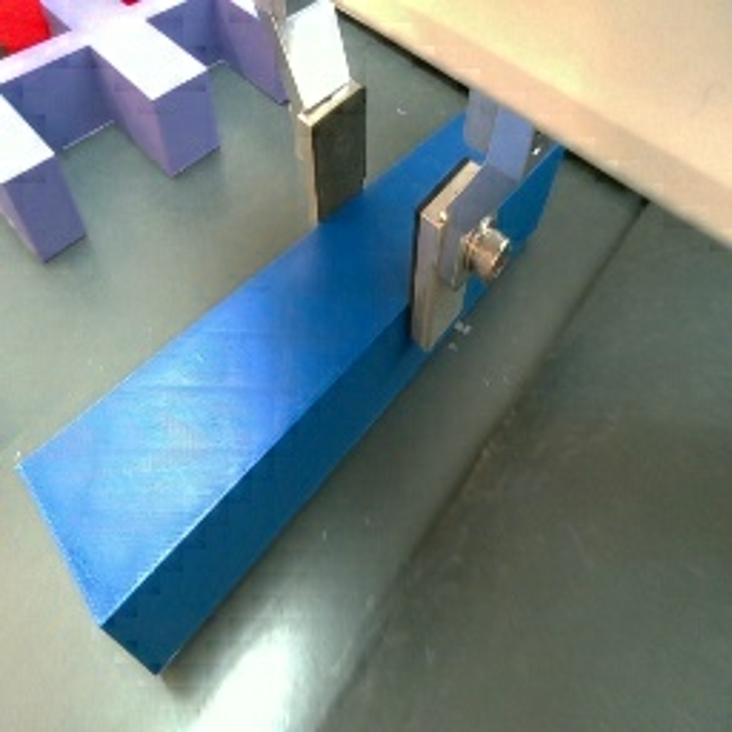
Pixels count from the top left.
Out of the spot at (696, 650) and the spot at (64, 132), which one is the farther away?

spot at (64, 132)

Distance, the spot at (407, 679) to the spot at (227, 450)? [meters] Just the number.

0.058

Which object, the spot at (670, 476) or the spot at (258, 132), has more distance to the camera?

spot at (258, 132)

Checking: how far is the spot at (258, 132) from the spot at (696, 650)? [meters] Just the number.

0.235

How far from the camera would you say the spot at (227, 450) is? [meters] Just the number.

0.102

